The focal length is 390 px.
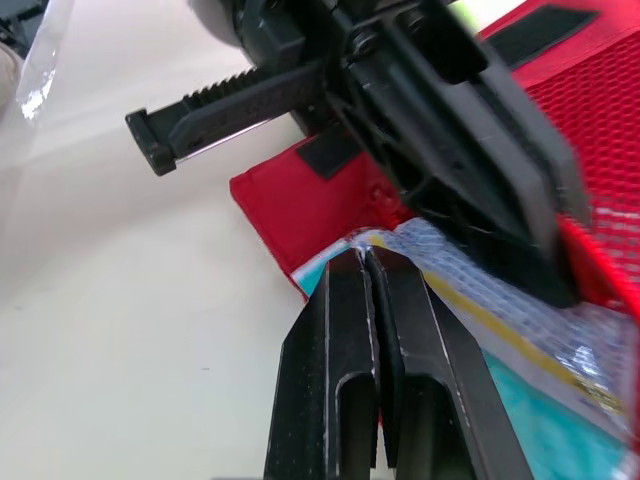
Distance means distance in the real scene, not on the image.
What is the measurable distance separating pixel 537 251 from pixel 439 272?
2.8 centimetres

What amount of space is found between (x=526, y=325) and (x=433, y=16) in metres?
0.073

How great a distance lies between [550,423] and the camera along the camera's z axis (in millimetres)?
81

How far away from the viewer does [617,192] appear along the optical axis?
0.107 meters

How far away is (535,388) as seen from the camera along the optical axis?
8.5 cm

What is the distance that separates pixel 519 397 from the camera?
0.086m

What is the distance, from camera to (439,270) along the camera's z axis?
101 mm

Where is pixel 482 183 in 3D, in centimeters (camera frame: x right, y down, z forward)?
(3.3, -1.2, 8.0)

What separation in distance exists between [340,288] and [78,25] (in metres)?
0.420

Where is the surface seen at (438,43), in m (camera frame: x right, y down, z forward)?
(0.027, -0.045, 0.088)

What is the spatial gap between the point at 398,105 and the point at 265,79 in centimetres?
4.0

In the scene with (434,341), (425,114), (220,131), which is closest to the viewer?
(434,341)

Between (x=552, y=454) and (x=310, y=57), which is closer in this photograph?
(x=552, y=454)

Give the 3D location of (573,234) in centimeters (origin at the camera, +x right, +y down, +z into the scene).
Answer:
(5.0, -0.1, 7.5)

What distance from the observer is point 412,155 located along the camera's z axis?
3.40 inches

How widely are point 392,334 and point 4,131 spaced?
31.9 centimetres

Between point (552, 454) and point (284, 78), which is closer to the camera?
point (552, 454)

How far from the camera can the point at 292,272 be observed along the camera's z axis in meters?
0.139

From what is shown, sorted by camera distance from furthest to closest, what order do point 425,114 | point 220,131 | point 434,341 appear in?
point 220,131 > point 425,114 > point 434,341

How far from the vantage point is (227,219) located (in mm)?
169

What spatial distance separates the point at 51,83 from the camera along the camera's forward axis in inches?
11.75

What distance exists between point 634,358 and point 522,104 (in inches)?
2.14

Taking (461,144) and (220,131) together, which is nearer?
(461,144)
